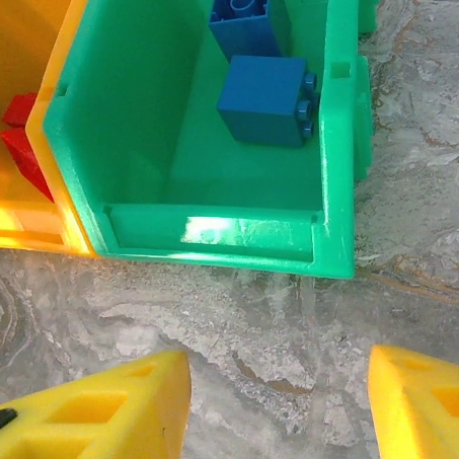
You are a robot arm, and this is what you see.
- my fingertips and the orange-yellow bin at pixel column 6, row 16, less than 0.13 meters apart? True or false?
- false
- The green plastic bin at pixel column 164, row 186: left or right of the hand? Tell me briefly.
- Left, that's it.
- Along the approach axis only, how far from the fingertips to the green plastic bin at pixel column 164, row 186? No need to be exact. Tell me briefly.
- The green plastic bin at pixel column 164, row 186 is 0.14 meters ahead.
